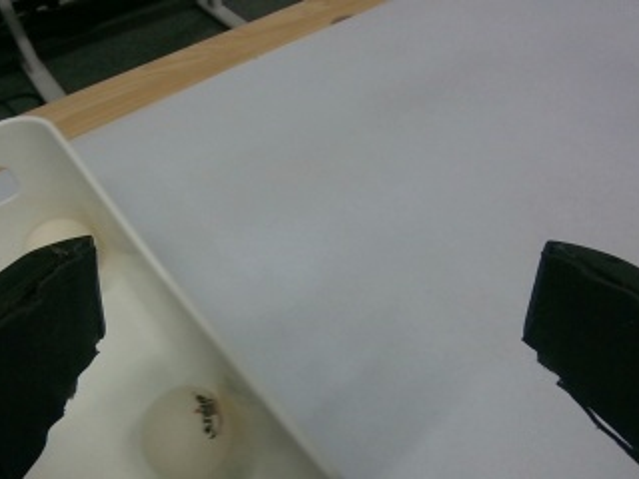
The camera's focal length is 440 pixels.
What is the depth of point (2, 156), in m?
0.23
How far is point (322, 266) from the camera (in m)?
0.28
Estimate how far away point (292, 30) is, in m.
0.51
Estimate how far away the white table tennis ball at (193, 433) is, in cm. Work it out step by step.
Actual size: about 4.3 cm
Edges: (142, 433), (234, 433)
Apparent size = 234 - 142 = 92 px
Depth = focal length * actual size / apparent size = 440 * 4.3 / 92 = 20.6 cm
